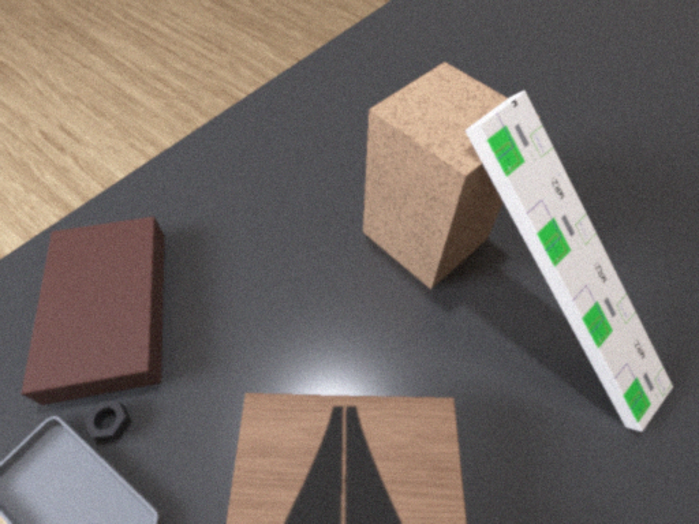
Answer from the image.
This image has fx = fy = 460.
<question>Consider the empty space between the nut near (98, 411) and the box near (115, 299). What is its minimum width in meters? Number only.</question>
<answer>0.011</answer>
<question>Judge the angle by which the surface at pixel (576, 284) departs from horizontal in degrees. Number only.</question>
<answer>39</answer>
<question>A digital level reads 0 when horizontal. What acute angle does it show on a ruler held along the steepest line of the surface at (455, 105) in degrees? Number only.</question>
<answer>0</answer>
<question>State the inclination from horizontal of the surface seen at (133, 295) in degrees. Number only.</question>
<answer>0</answer>
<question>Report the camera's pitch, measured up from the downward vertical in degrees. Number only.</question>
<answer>33</answer>
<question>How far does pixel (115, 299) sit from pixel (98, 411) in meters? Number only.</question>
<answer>0.088</answer>
